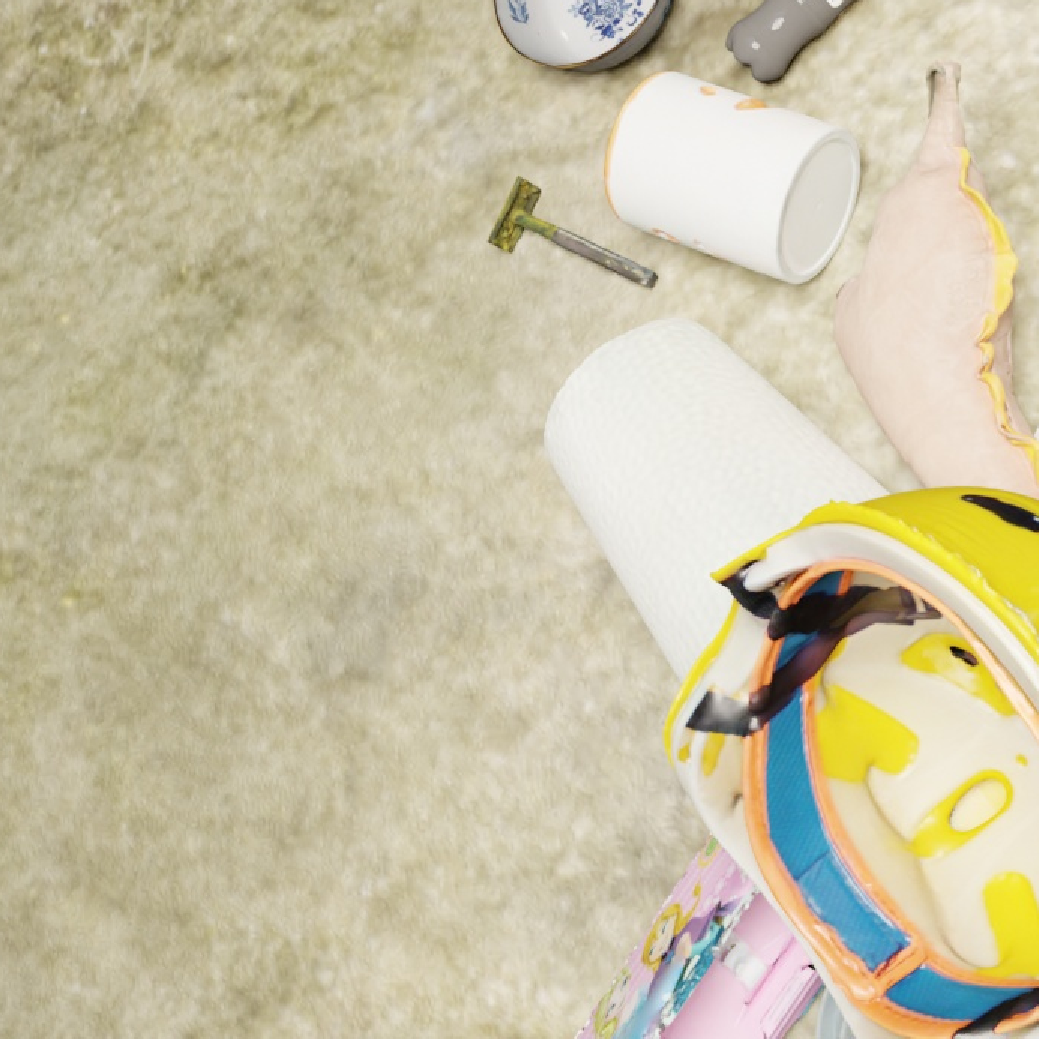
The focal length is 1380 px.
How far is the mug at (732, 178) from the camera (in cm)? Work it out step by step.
Opposite edges: (611, 130), (851, 215)
True size ≈ 13.0 cm
Size in pixels = √((851 - 611)² + (215 - 130)²) = 255 px
Depth = focal length × true size / size in pixels = 1380 × 13.0 / 255 = 70.4 cm
